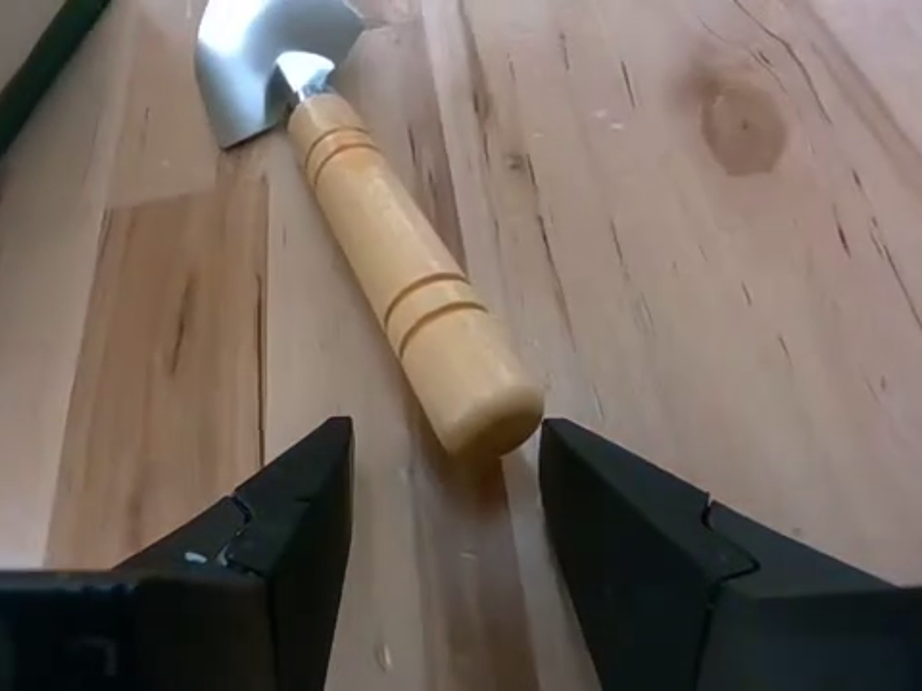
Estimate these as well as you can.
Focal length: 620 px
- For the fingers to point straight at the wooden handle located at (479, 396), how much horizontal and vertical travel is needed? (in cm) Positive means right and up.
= (0.3, 1.5)
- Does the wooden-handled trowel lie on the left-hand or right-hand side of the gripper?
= left
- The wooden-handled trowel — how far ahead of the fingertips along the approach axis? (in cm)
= 8.5
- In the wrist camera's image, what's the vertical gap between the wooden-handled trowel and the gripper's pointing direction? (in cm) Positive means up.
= 7.6
